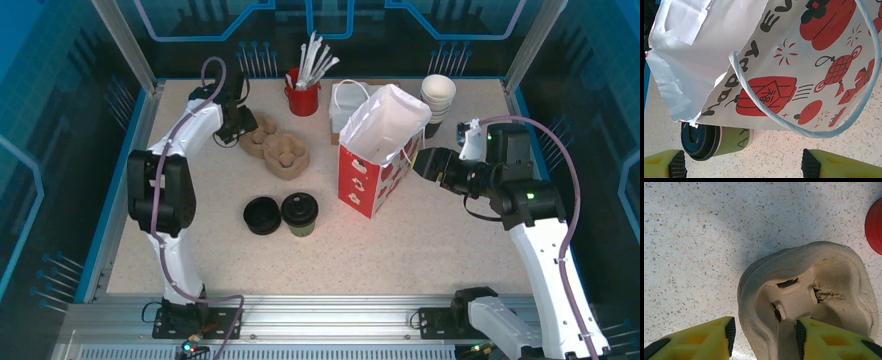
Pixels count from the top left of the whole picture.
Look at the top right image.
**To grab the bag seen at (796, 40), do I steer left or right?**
right

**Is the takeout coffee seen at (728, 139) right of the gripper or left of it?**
left

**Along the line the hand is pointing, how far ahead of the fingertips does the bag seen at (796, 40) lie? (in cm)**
10.5 centimetres

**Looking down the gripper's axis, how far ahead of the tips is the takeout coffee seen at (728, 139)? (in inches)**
8.8 inches

